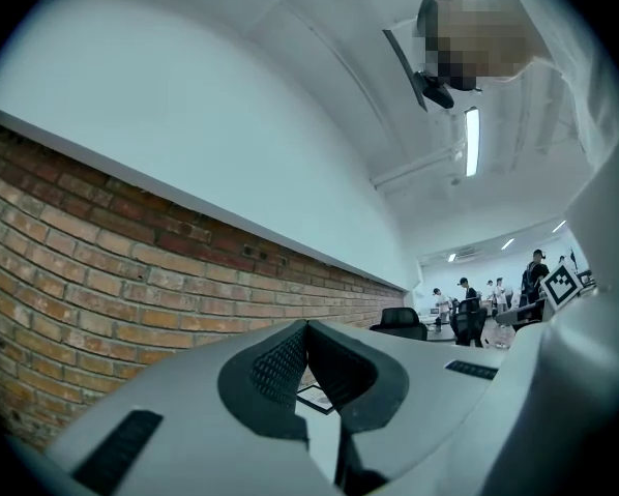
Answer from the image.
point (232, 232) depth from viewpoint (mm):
561
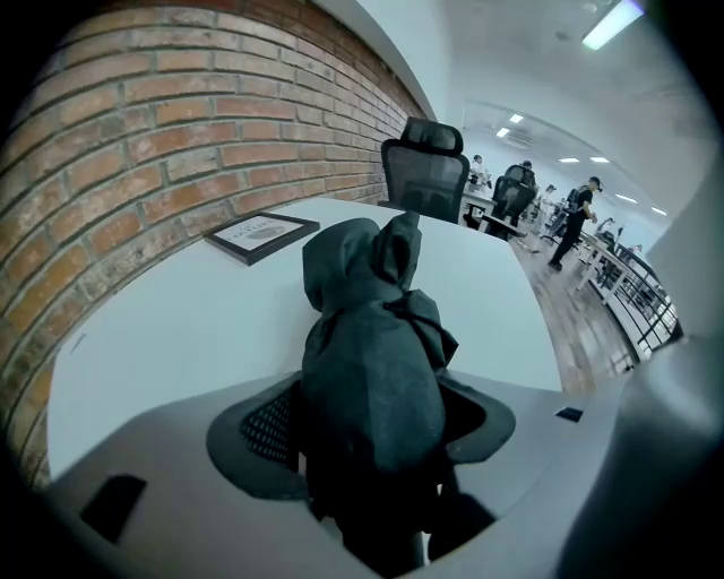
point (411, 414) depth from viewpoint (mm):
69
